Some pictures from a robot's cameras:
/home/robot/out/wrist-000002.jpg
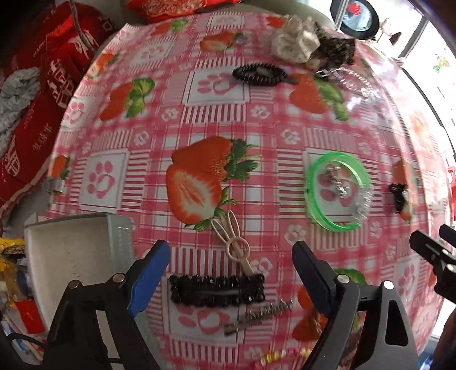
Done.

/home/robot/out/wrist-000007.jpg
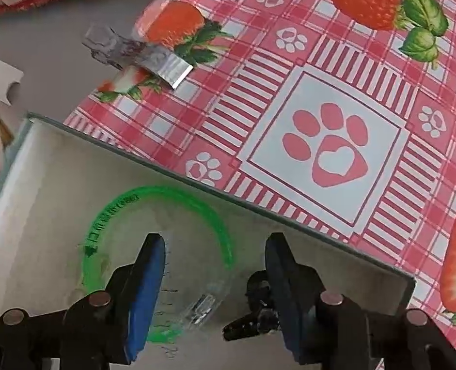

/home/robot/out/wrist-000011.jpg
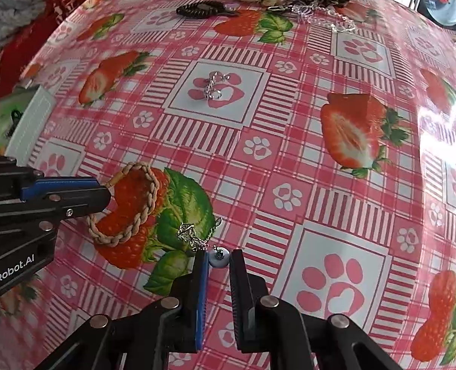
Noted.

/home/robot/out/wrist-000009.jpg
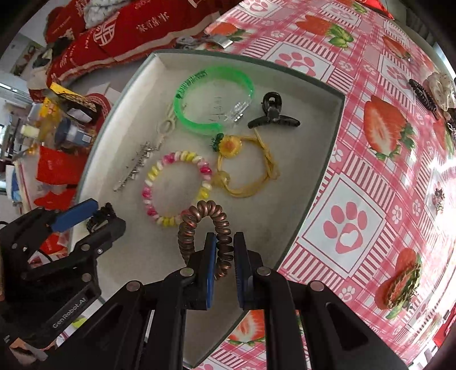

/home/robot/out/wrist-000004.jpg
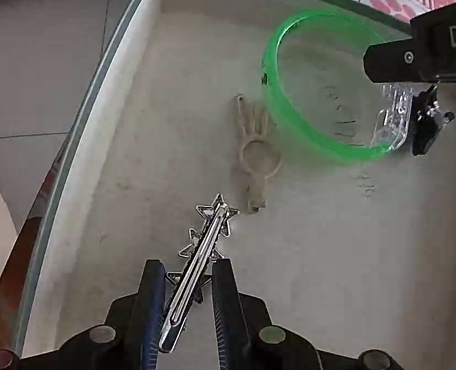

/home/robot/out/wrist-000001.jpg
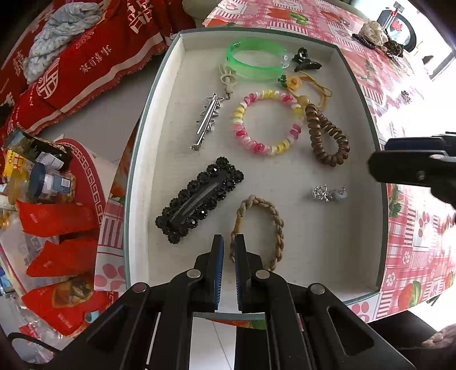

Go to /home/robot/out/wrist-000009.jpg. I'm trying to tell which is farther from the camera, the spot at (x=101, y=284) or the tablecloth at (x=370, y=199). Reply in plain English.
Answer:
Looks like the spot at (x=101, y=284).
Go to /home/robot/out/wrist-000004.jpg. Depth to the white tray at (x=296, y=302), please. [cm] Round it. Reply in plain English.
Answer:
It's roughly 13cm from the lens.
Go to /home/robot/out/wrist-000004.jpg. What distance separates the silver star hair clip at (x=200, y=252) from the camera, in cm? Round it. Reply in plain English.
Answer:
It's about 13cm away.
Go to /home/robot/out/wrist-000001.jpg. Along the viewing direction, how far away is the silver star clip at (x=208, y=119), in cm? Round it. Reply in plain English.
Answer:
It's roughly 15cm from the lens.
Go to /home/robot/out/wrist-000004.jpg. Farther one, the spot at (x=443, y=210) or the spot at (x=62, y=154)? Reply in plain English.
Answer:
The spot at (x=443, y=210) is the more distant one.
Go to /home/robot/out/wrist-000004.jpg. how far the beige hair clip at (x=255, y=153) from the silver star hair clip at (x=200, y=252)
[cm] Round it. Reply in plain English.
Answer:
They're about 5cm apart.
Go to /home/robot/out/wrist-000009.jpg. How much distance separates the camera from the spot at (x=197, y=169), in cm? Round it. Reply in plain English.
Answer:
Roughly 15cm from the viewpoint.
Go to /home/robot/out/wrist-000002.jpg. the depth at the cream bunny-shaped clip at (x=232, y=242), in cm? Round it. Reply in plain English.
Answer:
14cm, roughly.
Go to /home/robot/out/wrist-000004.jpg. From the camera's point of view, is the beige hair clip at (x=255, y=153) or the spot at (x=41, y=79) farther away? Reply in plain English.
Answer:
That's the spot at (x=41, y=79).
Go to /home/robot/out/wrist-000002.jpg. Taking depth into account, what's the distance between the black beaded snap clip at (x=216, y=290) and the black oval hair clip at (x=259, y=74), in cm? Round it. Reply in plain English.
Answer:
Estimated: 23cm.
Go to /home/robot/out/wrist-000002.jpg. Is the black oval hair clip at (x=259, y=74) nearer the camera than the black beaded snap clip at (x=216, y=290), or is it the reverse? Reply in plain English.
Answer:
the black beaded snap clip
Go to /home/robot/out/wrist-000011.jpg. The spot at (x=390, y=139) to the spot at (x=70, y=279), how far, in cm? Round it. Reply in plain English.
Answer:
About 28cm apart.
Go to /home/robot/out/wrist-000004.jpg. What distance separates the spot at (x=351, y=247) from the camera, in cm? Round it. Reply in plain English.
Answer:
14cm from the camera.
